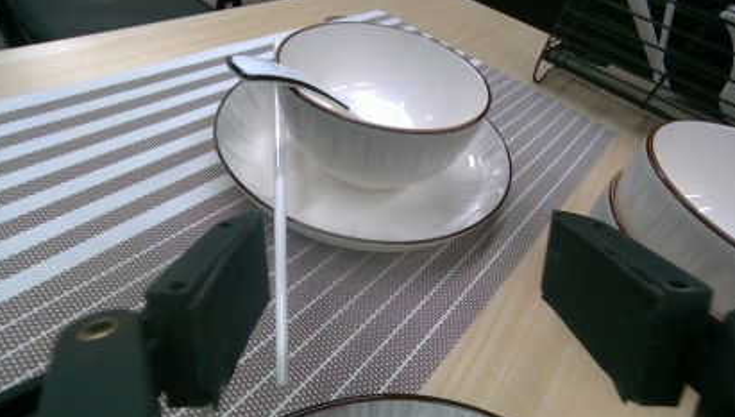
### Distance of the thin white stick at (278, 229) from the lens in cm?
17 centimeters

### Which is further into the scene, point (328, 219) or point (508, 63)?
Point (508, 63)

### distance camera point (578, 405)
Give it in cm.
18 centimeters

